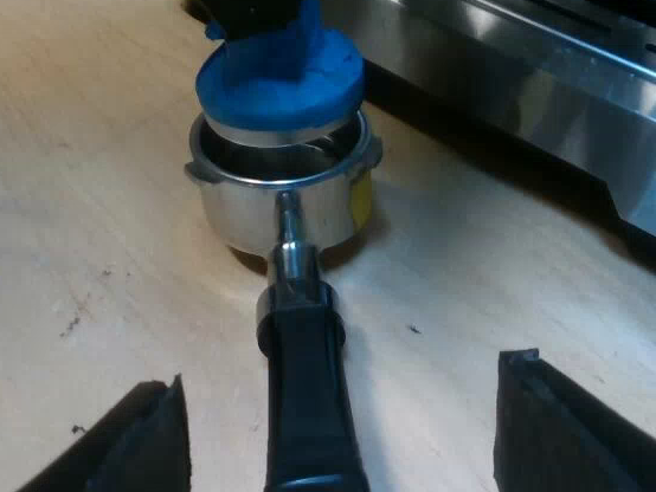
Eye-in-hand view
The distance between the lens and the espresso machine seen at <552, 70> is 242 mm.
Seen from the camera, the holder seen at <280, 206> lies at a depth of 219 mm.
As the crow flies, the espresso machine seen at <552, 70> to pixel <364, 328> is 105 mm.
